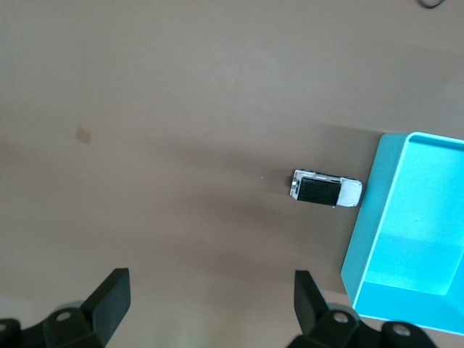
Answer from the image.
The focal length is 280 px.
Input: Suppose a toy car drives from the white jeep toy straight to the photo's left side. Does it have to cross the middle of the photo?
Output: Yes
Input: Assuming grippers parked at each side edge of the image and the closer one picks things up, will the right gripper pick up the white jeep toy?
Output: Yes
Input: Would a small pan to the left move the cyan bin at 377,210 closer to the edge of the picture?
Output: Yes
